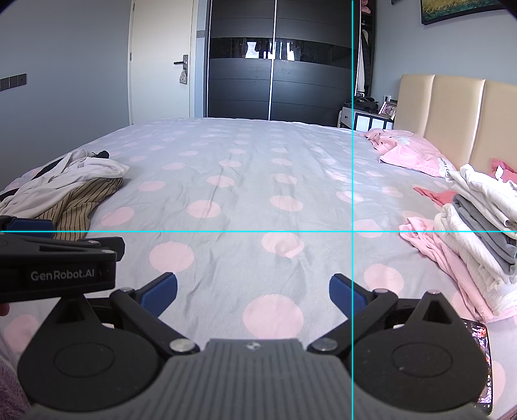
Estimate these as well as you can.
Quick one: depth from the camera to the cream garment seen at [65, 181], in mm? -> 419 millimeters
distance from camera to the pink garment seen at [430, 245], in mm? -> 375 millimeters
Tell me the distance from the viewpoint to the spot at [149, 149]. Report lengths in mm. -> 847 millimeters
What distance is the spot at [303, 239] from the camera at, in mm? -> 406 millimeters
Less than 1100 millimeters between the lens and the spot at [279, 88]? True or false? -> false
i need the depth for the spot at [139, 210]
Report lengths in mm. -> 448 millimeters
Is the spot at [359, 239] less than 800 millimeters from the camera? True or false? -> true
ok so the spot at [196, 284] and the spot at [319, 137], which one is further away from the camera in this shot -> the spot at [319, 137]
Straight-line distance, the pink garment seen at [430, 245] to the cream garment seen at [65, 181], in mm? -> 779 millimeters
